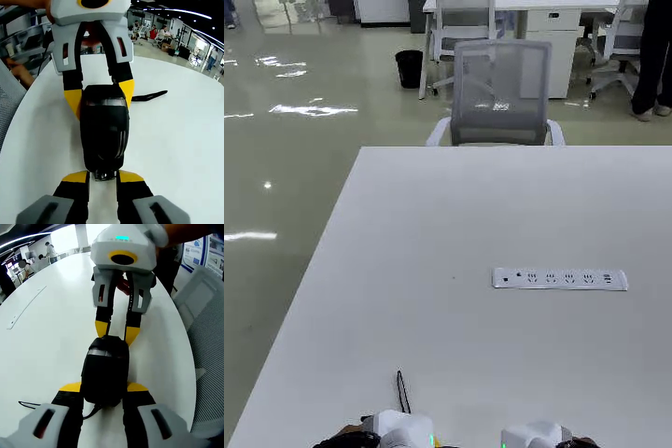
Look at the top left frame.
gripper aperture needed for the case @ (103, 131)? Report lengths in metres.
0.041m

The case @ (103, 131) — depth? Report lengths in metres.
0.088m

